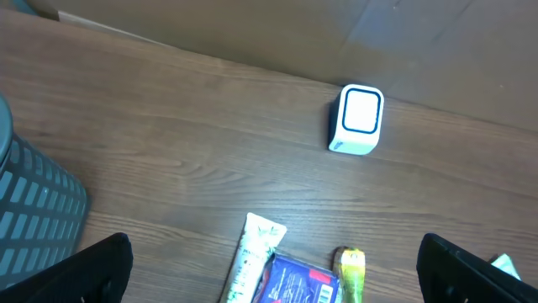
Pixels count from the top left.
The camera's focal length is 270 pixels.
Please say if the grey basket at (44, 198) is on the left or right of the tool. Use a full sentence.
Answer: Relative to my fingers, the grey basket at (44, 198) is on my left.
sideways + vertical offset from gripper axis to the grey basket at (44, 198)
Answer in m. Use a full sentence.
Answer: In the tool frame, pointing the fingers straight at the grey basket at (44, 198) calls for a shift of 0.279m left and 0.127m down.
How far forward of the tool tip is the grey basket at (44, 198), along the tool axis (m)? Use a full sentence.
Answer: To be level with the grey basket at (44, 198), the gripper must still advance 0.203m.
